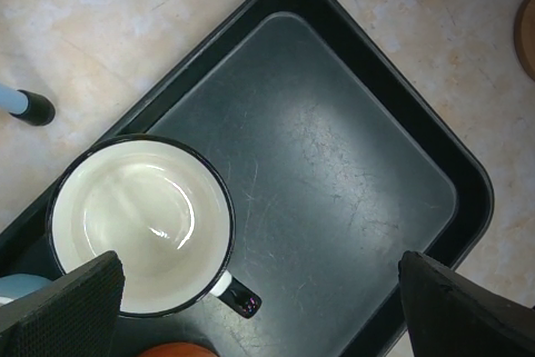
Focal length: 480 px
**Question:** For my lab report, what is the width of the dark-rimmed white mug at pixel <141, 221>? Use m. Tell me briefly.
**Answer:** Looks like 0.087 metres.

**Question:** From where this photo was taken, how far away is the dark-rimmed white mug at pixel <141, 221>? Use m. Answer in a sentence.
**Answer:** The camera is 0.242 metres from the dark-rimmed white mug at pixel <141, 221>.

